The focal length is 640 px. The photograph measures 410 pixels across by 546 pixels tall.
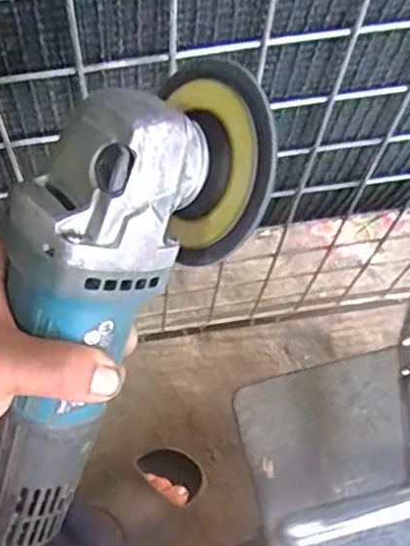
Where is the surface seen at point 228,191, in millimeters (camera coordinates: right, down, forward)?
(9, -35, 292)

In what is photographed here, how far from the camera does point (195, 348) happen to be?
936 mm

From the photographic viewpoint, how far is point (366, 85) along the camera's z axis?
0.476 m

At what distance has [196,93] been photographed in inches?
11.85

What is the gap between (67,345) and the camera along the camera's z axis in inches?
10.55

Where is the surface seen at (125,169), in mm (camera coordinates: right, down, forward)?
(-32, -40, 254)

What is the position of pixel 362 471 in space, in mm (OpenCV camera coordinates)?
(109, 140, 449)

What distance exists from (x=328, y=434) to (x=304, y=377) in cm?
4.5

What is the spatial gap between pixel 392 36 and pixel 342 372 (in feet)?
0.748

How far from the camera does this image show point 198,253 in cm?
30.4

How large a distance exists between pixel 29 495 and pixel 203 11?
28.8 centimetres

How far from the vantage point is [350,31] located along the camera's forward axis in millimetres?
419

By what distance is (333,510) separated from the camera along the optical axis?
15.32 inches

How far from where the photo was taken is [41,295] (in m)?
0.263

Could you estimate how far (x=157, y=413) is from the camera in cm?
88.4

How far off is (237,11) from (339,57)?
86mm
